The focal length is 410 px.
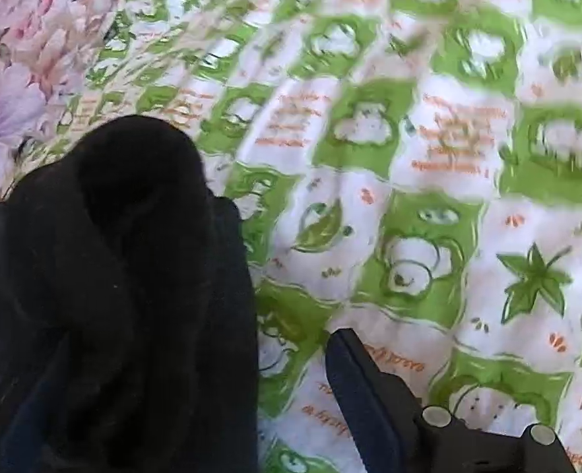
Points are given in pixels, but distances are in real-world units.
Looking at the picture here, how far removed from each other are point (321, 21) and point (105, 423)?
0.210m

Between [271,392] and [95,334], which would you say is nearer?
[95,334]

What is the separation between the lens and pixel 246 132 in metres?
0.194

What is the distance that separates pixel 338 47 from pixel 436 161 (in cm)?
8.5

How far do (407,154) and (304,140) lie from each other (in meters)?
0.048

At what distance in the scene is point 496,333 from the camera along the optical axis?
4.22 inches

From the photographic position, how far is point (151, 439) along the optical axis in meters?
0.095

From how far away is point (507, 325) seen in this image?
0.107m

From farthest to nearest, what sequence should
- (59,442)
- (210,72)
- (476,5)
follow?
(210,72)
(476,5)
(59,442)

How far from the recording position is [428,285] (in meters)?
0.124

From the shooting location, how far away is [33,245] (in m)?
0.087

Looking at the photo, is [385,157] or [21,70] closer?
[385,157]

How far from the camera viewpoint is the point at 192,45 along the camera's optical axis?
0.861ft

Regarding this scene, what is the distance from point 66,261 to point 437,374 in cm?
10.6

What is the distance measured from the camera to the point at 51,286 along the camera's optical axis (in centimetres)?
8.7

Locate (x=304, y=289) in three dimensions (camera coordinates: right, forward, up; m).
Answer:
(0.005, 0.144, -0.019)

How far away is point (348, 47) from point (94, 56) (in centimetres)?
29.8

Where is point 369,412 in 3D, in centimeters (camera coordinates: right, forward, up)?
(1.9, 8.4, -3.9)

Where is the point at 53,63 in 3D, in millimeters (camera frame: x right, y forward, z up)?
(-244, 351, 189)

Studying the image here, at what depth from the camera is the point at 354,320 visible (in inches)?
5.11

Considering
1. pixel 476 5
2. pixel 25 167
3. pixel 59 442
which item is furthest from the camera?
pixel 25 167

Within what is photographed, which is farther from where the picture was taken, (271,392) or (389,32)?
(389,32)

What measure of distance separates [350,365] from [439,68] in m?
0.129
